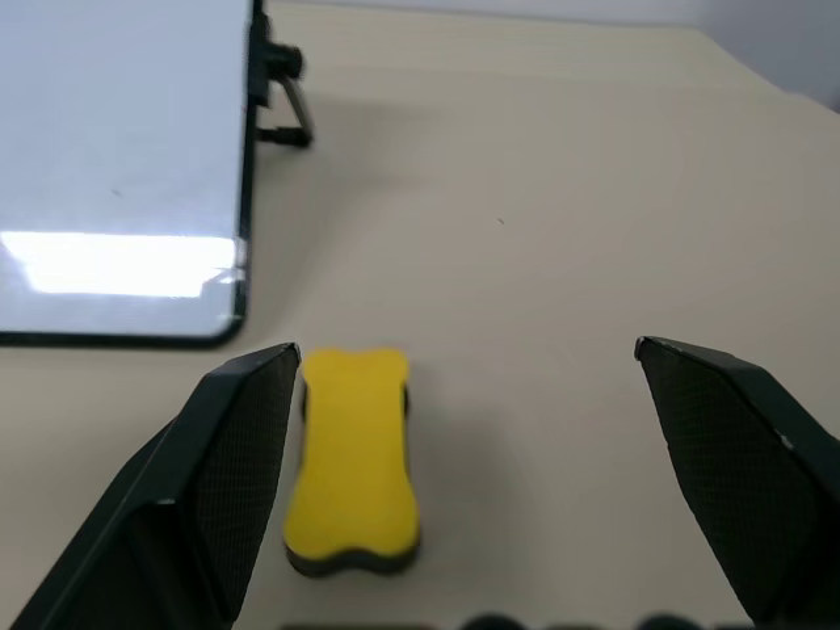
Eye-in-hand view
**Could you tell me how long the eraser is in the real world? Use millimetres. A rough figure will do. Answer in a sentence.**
I make the eraser about 71 millimetres.

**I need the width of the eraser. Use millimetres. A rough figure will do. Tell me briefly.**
Around 33 millimetres across.

